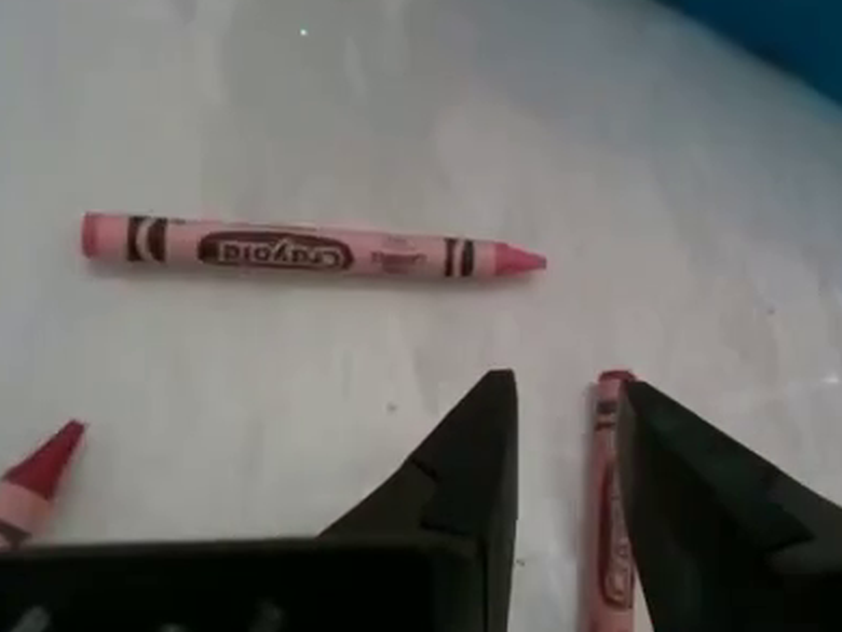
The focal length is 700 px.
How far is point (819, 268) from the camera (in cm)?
19.5
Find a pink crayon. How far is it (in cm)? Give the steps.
Pixel: (121, 240)
Opposite edges: (82, 236), (545, 263)
Apparent size = √((545 − 82)² + (263 − 236)²) = 464 px
Physical size ≈ 9.0 cm
Depth = focal length × physical size ÷ apparent size = 700 × 9.0 ÷ 464 = 13.6 cm
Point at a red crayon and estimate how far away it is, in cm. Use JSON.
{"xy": [1, 523], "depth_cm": 10.2}
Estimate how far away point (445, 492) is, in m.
0.067
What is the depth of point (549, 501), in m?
0.134
